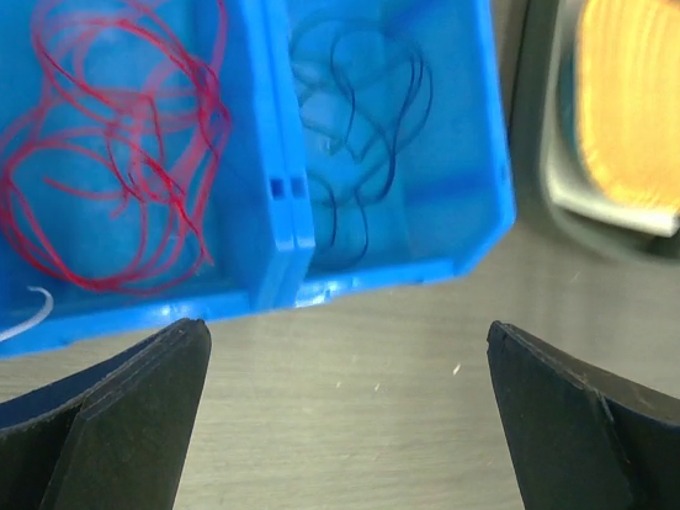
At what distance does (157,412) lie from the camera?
0.111m

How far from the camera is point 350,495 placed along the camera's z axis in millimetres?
372

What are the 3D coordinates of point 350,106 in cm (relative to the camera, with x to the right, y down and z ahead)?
(0.9, -11.6, 38.4)

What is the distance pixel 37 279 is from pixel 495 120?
0.295 metres

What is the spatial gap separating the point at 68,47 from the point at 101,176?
0.080 meters

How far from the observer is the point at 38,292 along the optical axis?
28.6 centimetres

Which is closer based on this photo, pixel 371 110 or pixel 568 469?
pixel 568 469

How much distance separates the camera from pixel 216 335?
0.336 m

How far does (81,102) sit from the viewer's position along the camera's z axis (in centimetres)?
30.6

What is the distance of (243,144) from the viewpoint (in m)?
0.266

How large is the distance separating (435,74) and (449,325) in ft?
0.676

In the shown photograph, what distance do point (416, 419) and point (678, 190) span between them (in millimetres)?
331

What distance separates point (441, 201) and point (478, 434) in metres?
0.221

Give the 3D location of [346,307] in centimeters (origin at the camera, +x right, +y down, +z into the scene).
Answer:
(0.6, 4.1, 37.8)

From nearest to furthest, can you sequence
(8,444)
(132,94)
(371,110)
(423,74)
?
(8,444) → (132,94) → (423,74) → (371,110)

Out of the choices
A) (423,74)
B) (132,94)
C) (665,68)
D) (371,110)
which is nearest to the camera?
(132,94)

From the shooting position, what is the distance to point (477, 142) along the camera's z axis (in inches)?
12.42

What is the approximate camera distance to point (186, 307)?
0.275 meters

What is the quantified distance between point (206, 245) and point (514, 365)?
252 millimetres

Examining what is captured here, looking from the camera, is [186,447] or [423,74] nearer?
[186,447]

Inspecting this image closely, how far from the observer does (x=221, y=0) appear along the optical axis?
0.269 meters

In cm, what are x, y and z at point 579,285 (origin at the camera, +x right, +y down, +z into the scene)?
(25.0, 3.1, 49.2)

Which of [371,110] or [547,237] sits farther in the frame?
[547,237]
